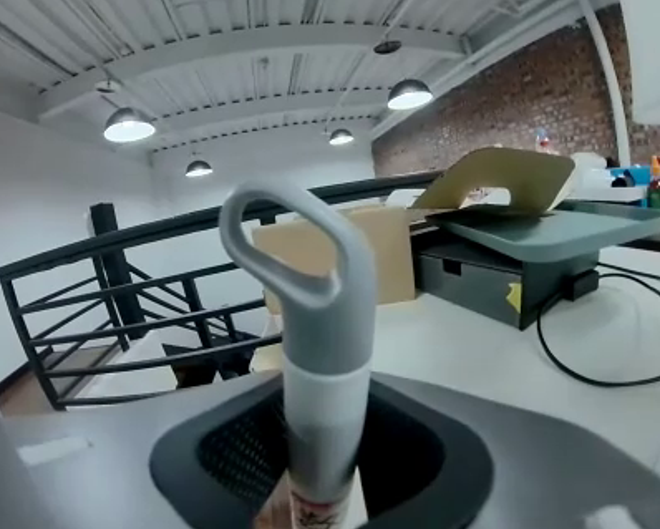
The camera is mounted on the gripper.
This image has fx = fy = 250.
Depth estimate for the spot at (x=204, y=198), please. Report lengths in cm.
around 561.6 centimetres
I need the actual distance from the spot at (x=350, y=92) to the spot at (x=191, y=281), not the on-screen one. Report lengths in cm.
around 445.8 centimetres
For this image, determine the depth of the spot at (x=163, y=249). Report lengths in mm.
around 5202 millimetres
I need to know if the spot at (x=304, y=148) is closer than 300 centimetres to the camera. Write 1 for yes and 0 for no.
0
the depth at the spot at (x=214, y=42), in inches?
around 77.1 inches
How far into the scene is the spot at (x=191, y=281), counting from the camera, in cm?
around 343.9 centimetres
